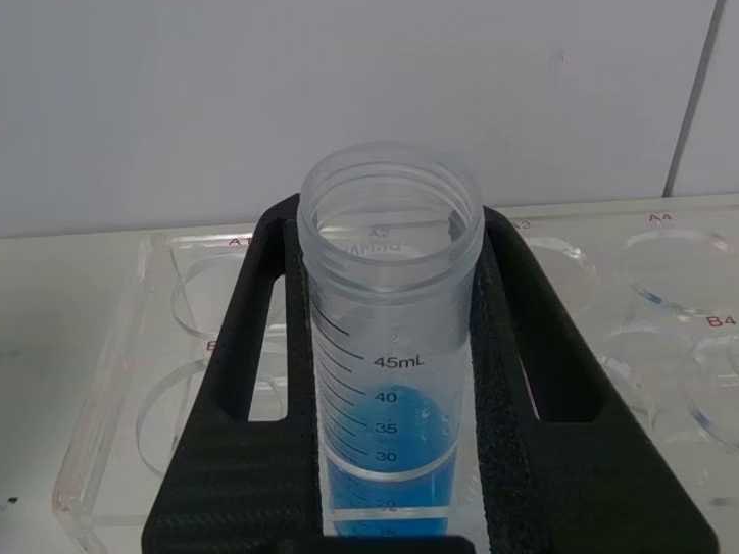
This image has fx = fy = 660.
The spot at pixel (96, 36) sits 24.2 centimetres from the camera.
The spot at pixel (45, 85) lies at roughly 25.6 centimetres from the camera.
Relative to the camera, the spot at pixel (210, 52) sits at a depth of 24.9 centimetres.
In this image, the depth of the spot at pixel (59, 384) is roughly 25.6 centimetres.
